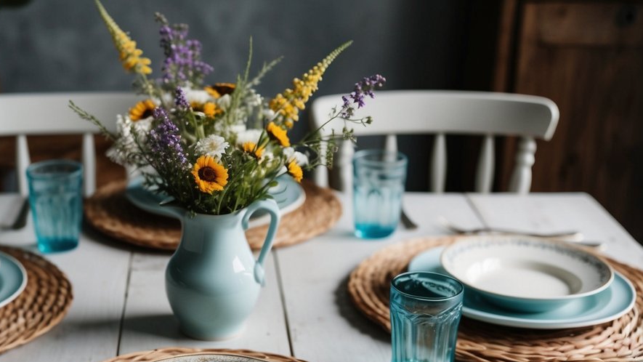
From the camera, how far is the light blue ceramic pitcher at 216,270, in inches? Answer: ~58.3 inches
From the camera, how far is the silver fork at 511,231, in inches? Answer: ~72.4 inches
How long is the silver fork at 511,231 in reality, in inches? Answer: ~7.7 inches
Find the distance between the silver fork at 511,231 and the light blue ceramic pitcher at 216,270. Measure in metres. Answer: ~0.550 metres
